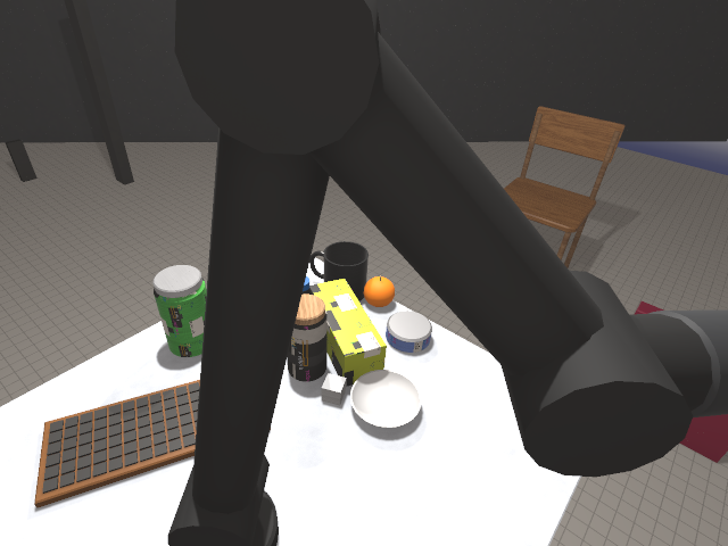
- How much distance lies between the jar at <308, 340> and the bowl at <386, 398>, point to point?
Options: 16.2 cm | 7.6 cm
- 16.2 cm
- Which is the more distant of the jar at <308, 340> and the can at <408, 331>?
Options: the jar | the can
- the can
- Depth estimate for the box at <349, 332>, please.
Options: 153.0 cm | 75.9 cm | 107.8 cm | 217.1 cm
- 75.9 cm
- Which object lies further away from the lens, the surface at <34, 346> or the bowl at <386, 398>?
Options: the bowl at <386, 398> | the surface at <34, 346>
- the surface at <34, 346>
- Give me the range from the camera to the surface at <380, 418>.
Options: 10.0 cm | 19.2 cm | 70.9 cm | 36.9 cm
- 70.9 cm
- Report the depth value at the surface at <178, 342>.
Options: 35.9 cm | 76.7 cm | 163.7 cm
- 76.7 cm
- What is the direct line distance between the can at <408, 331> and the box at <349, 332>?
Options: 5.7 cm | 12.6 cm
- 12.6 cm
